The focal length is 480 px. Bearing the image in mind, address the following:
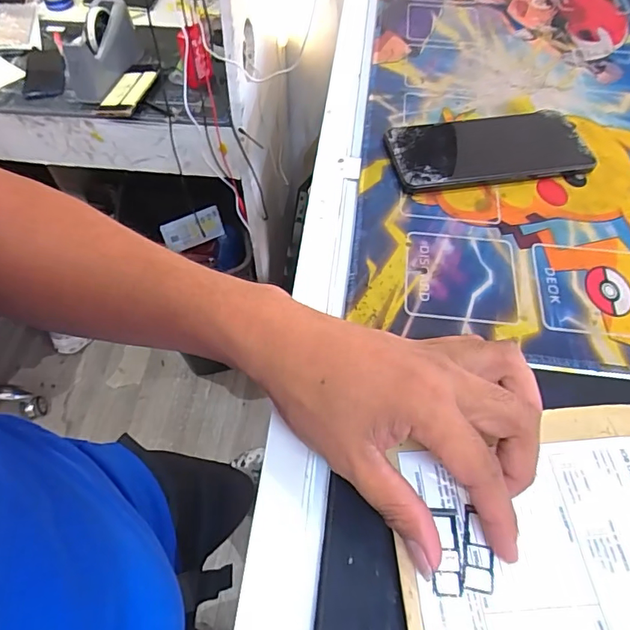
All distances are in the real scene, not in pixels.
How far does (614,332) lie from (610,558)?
0.464 ft

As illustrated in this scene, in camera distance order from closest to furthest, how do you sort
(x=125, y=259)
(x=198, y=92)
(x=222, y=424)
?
(x=125, y=259) → (x=198, y=92) → (x=222, y=424)

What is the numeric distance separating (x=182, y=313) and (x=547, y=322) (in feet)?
0.765

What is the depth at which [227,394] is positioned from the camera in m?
1.416

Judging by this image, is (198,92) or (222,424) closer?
(198,92)

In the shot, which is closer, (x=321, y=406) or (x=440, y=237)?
(x=321, y=406)

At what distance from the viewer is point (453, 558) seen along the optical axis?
0.775ft

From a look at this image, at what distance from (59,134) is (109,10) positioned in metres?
0.250

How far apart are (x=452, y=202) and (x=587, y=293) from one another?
117 millimetres

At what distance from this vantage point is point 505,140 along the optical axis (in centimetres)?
39.7

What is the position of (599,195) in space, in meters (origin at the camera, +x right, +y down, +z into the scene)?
(0.223, -0.093, 0.374)

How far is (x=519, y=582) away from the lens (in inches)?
9.07

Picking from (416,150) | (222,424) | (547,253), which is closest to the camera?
(547,253)

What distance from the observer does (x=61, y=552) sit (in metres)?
0.222

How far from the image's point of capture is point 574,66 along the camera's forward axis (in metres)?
0.466

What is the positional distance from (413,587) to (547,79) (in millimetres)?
457

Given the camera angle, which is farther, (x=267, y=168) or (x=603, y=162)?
(x=267, y=168)

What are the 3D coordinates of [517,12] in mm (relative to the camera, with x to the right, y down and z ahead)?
(221, -330, 521)

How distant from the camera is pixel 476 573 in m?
0.233

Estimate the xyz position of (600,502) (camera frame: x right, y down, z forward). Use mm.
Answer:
(148, 97, 247)

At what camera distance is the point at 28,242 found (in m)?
0.276

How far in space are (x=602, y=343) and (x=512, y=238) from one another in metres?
0.097

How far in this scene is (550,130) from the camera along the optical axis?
1.321 feet
